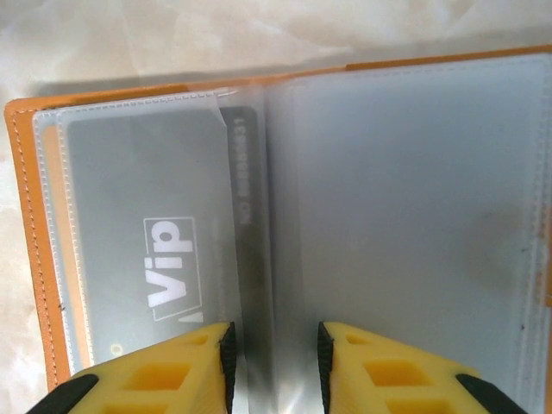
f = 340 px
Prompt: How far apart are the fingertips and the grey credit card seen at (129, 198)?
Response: 56 mm

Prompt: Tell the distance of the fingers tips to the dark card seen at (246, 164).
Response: 48 mm

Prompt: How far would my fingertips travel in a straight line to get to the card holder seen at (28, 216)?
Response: 86 mm

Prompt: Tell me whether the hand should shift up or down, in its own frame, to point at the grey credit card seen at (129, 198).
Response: up

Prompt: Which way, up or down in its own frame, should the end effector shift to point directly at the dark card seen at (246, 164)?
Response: up

